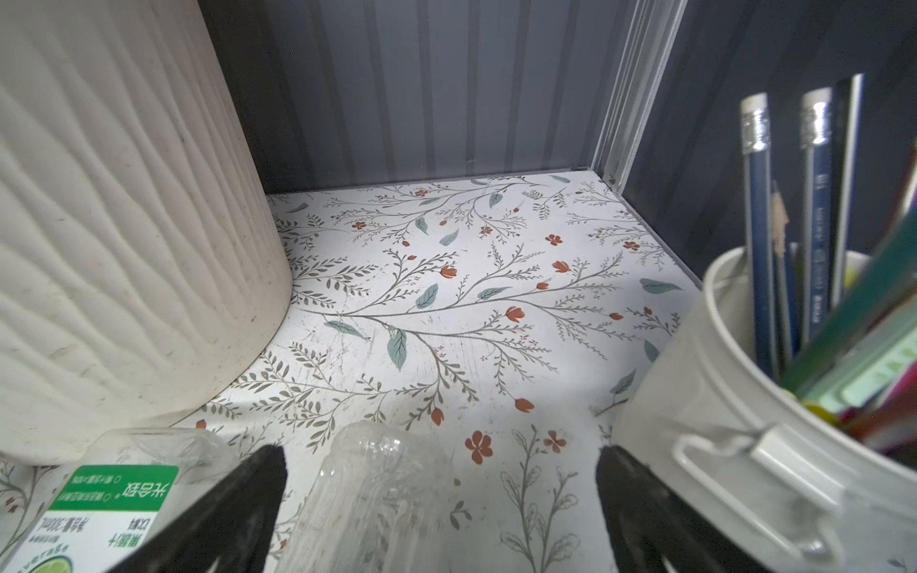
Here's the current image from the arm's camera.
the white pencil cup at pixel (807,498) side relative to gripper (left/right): right
